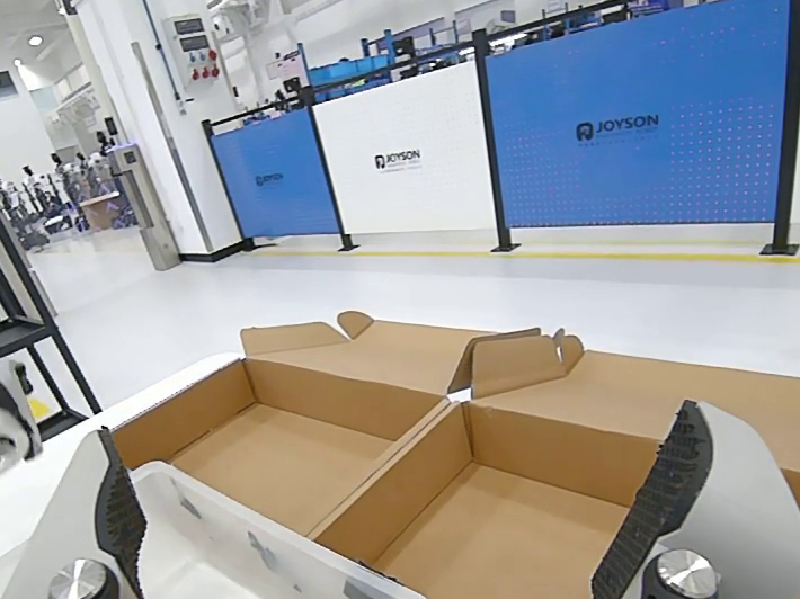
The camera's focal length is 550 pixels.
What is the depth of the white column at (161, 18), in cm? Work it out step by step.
Physical span ≈ 88.7 cm
Edge pixels: (83, 42), (205, 6)
Span in the image = √((205 - 83)² + (42 - 6)²) = 127 px
Distance = focal length · physical span / span in the image = 550 · 88.7 / 127 = 384.1 cm
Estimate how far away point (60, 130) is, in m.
5.029
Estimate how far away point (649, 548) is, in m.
0.085
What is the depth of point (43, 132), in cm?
503.8
